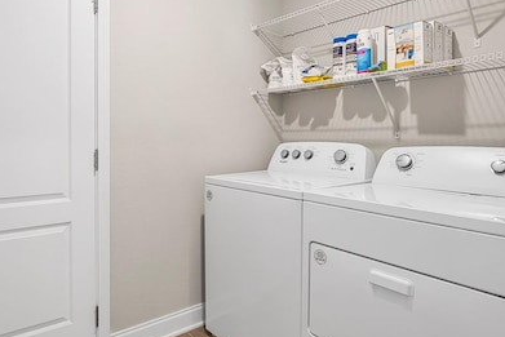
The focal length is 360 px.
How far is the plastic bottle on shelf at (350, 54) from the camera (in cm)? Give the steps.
Opposite edges: (350, 33), (350, 75)
True size ≈ 21.2 cm
Size in pixels = 75 - 33 = 42 px
Distance = focal length · true size / size in pixels = 360 · 21.2 / 42 = 181.7 cm
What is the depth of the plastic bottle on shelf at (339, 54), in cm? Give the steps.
Opposite edges: (339, 36), (337, 76)
True size ≈ 21.3 cm
Size in pixels = √((339 - 337)² + (76 - 36)²) = 40 px
Distance = focal length · true size / size in pixels = 360 · 21.3 / 40 = 191.7 cm
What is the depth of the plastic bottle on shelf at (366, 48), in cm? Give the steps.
Opposite edges: (365, 28), (365, 73)
True size ≈ 21.7 cm
Size in pixels = 73 - 28 = 45 px
Distance = focal length · true size / size in pixels = 360 · 21.7 / 45 = 173.6 cm
